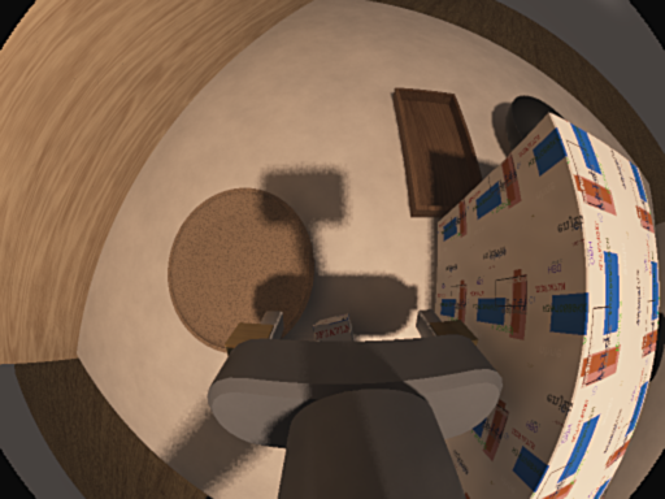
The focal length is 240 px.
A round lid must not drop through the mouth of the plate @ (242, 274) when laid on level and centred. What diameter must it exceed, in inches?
6.4
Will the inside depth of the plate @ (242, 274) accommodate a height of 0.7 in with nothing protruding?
no
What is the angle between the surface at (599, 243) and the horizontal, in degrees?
0
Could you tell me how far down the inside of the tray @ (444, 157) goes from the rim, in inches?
0.7
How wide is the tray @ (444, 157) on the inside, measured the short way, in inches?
2.8
